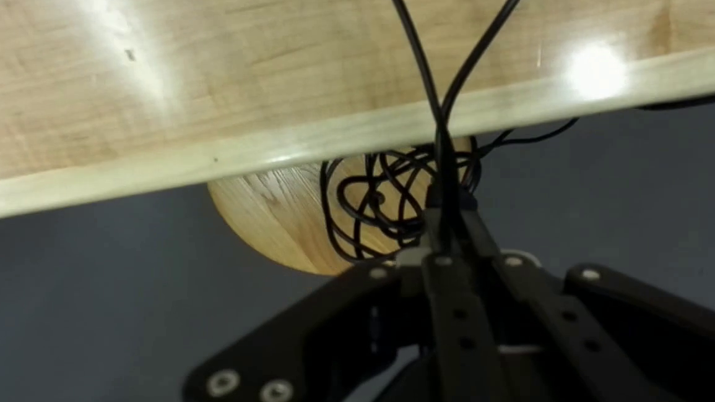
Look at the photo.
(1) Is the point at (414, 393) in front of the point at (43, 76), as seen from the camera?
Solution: Yes
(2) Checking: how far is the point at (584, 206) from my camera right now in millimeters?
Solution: Around 1384 mm.
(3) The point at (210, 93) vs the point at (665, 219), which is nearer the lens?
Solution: Pretty sure it's the point at (210, 93).
